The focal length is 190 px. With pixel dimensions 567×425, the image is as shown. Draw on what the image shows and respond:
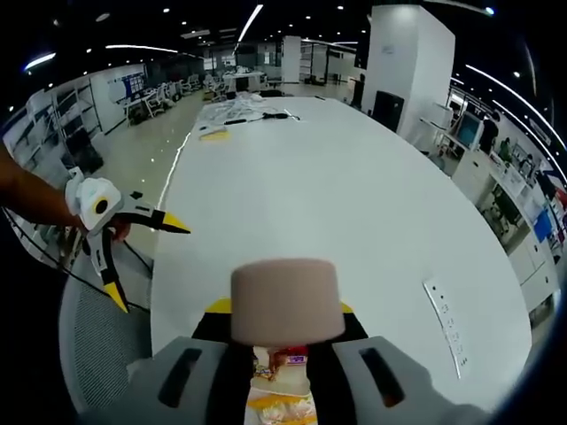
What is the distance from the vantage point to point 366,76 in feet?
7.360

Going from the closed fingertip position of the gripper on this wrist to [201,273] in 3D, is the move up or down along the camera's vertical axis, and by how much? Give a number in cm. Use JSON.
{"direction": "down", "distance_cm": 6.2}

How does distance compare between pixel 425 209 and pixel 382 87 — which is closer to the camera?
pixel 425 209

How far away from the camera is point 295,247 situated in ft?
1.275

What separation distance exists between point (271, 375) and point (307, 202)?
401mm

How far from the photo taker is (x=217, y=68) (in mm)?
4648

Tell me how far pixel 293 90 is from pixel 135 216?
5.458 metres

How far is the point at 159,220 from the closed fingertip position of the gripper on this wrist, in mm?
241

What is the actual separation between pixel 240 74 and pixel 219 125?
480.8cm

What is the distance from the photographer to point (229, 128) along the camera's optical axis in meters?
0.845

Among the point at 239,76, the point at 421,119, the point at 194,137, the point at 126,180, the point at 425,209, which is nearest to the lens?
the point at 425,209

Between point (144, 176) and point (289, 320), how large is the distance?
9.267 ft

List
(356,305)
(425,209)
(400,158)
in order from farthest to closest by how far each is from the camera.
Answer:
(400,158), (425,209), (356,305)

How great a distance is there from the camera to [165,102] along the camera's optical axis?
13.836 feet

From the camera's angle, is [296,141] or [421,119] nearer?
[296,141]

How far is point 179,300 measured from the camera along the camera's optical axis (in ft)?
0.963

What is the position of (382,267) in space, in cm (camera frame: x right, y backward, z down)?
(21.8, -35.1, 11.5)

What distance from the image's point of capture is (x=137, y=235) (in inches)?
55.61

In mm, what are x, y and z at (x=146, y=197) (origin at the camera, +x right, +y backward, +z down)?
(-1577, -1774, -198)

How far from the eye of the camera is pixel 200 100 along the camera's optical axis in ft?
15.832

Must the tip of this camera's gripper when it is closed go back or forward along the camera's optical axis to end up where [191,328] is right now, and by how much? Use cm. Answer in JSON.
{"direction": "forward", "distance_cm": 13.2}

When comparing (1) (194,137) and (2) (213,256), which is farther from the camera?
(1) (194,137)

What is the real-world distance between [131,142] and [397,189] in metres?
4.784

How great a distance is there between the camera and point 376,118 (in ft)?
6.995

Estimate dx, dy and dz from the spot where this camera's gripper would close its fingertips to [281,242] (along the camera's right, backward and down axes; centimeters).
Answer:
(-1.2, -27.0, 0.3)

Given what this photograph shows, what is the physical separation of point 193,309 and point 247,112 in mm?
1067

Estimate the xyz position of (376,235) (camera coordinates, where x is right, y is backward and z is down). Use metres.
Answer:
(0.232, -0.411, 0.049)
